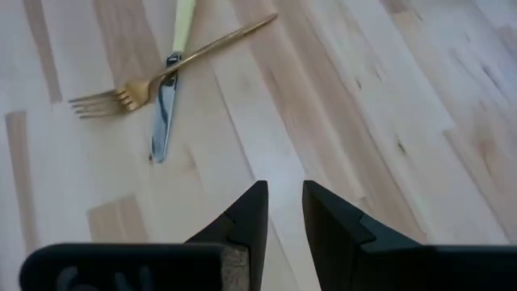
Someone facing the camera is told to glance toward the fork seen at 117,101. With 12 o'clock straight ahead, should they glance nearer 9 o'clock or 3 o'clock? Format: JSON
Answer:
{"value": "3 o'clock"}
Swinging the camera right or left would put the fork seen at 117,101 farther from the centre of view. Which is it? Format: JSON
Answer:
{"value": "right"}
